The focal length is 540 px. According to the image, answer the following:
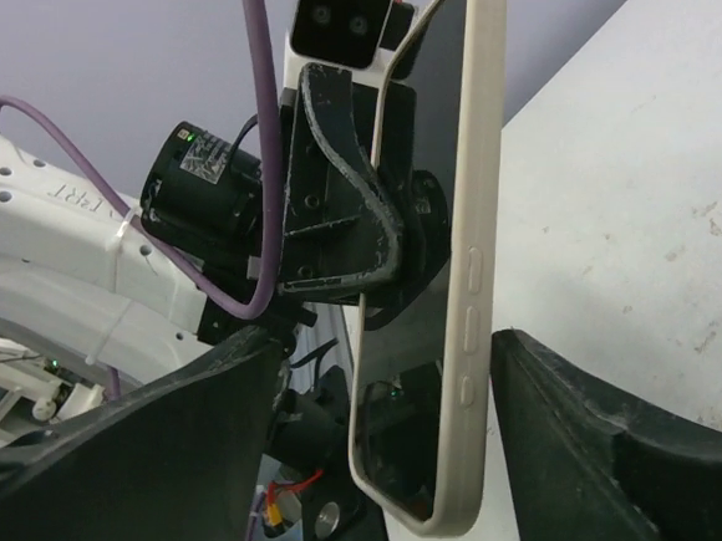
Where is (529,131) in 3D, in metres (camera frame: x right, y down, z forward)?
(0.194, -0.160, 0.607)

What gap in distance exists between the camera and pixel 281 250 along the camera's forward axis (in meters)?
0.221

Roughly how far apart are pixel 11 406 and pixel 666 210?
116.17 inches

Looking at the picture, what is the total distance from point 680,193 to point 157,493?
1.341ft

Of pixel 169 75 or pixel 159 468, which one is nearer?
pixel 159 468

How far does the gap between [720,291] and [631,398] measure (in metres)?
0.277

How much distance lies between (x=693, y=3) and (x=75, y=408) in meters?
1.464

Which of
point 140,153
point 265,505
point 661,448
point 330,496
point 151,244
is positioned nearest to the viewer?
point 661,448

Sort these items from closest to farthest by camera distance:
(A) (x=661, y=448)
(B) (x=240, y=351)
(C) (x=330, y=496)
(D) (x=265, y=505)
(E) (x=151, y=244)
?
(A) (x=661, y=448) < (B) (x=240, y=351) < (E) (x=151, y=244) < (C) (x=330, y=496) < (D) (x=265, y=505)

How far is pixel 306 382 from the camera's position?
65.0 centimetres

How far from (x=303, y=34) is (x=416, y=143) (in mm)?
122

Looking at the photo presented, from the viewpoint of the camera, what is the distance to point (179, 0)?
60.4 cm

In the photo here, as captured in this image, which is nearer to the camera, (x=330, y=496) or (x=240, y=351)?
(x=240, y=351)

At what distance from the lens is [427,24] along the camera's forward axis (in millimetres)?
169

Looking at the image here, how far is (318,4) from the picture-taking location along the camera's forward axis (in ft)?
0.802

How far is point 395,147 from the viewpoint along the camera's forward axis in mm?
182

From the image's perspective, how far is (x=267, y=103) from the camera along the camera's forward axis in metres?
0.221

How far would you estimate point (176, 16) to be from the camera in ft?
2.004

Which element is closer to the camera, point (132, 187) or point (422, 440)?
point (422, 440)

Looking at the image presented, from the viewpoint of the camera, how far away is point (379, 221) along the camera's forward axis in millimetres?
169

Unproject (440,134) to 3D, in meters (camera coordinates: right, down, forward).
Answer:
(0.021, -0.036, 0.144)

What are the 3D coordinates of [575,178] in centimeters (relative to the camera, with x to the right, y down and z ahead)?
(19.8, -8.5, 48.6)

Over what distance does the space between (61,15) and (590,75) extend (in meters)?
0.579
